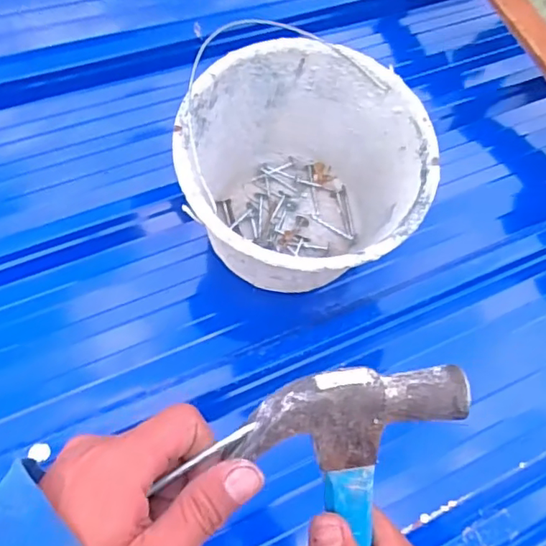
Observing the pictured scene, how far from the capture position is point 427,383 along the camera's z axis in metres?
0.281

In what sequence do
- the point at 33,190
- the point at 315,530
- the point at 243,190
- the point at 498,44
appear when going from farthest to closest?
the point at 498,44 > the point at 33,190 > the point at 243,190 > the point at 315,530

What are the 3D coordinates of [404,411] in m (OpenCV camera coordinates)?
(0.064, 0.067, 0.277)

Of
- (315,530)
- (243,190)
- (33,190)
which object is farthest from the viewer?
(33,190)

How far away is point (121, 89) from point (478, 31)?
60.2 cm

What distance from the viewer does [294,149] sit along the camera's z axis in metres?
0.733

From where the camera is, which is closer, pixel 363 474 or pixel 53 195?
pixel 363 474

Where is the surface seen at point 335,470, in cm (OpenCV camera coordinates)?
(3.2, 9.9, 28.6)

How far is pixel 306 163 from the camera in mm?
737

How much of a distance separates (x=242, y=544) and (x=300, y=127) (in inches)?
18.68

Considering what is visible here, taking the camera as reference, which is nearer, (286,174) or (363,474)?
(363,474)

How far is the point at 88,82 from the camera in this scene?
816mm

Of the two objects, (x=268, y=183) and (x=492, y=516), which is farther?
(x=268, y=183)

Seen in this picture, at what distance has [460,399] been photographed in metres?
0.278

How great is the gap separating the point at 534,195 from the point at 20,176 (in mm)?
726

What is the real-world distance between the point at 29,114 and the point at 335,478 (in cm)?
71.3

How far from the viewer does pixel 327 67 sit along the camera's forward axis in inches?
24.34

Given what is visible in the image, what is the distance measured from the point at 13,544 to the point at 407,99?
528 millimetres

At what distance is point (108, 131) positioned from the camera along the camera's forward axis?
845 millimetres

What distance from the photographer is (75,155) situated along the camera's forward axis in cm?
83.9

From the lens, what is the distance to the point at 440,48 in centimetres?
97.2

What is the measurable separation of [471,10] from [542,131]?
266 millimetres

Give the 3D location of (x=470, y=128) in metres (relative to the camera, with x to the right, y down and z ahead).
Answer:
(0.314, -0.228, 0.901)
